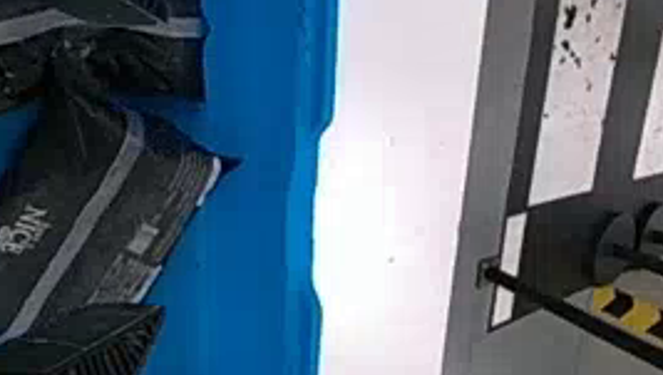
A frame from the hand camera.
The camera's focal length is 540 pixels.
Work out how far the spot at pixel (609,301) is from the camera's viewpoint.
1. 67.9 centimetres 2. 223.6 centimetres 3. 123.2 centimetres
-> 2
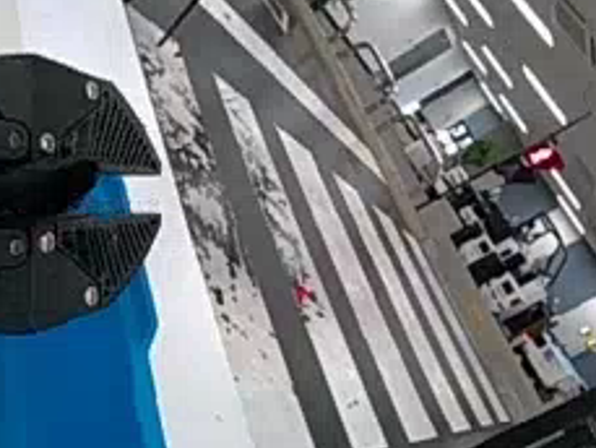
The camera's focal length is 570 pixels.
Work out how far the spot at pixel (521,42) is from the camera's viewpoint.
1. 684.2 centimetres 2. 1857.6 centimetres 3. 1127.3 centimetres
-> 1
